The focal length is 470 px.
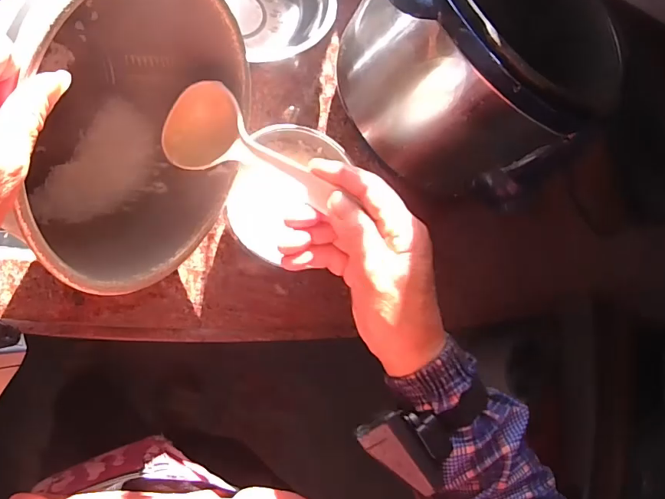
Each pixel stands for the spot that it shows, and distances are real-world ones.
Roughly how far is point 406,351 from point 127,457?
0.324 meters

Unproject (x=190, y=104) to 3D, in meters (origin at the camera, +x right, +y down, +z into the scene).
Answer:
(-0.115, -0.120, 0.363)

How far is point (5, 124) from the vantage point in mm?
164

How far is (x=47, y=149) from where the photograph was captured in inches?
14.43

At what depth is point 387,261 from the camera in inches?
11.74

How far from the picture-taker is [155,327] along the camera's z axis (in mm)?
427

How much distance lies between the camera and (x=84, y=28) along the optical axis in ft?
1.166

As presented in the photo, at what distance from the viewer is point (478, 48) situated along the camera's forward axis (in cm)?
31.8

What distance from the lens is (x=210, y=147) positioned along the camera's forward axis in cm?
37.8

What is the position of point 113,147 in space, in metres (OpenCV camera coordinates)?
(-0.209, -0.097, 0.411)

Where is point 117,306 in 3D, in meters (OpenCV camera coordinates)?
(-0.203, 0.059, 0.418)

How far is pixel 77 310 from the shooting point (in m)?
0.401

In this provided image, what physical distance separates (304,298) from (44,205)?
0.278 m

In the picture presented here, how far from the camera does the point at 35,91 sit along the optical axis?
0.597 ft
